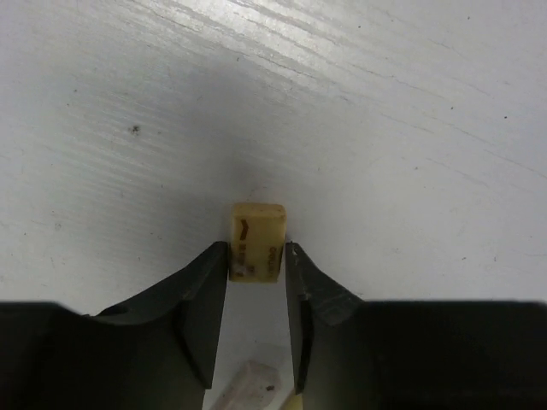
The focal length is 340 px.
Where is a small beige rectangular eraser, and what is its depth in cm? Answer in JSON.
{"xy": [257, 229], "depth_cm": 13.7}
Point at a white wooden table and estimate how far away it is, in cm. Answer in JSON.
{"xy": [411, 102], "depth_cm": 13.7}
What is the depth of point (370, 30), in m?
0.125
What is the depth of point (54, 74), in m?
0.118
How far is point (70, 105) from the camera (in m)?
0.123
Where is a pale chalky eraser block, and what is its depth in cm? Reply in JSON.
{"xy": [247, 379], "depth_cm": 17.3}
